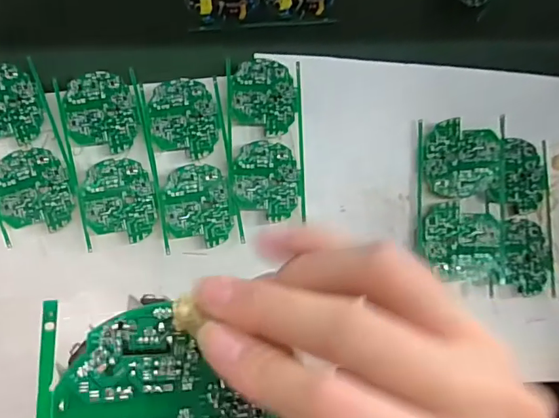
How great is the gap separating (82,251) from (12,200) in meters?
0.095

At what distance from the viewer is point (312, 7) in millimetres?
654

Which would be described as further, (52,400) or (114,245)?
(114,245)

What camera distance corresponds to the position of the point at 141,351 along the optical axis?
15.2cm

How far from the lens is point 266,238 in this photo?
157 millimetres

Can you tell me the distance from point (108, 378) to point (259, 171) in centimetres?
43.6

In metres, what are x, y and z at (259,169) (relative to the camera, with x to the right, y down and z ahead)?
(-0.029, -0.046, 0.569)

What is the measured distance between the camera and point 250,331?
0.133 m

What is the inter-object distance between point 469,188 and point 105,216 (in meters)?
0.448

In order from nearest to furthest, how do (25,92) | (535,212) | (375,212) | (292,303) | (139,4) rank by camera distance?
(292,303) < (25,92) < (139,4) < (375,212) < (535,212)

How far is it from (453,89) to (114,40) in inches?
20.81

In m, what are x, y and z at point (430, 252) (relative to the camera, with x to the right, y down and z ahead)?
(0.181, 0.058, 0.637)

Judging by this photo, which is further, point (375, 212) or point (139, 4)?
point (375, 212)

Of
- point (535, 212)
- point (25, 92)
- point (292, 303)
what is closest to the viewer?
point (292, 303)

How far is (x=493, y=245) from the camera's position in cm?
62.8

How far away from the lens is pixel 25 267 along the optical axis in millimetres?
475

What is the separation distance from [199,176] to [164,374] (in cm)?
40.2

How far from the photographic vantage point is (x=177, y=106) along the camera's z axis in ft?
1.807

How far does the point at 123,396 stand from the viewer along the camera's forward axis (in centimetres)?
14.8

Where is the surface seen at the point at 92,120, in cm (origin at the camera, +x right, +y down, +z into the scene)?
(-21.8, -10.4, 51.1)

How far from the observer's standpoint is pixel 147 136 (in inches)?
20.94

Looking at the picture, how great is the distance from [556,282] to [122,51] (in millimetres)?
625
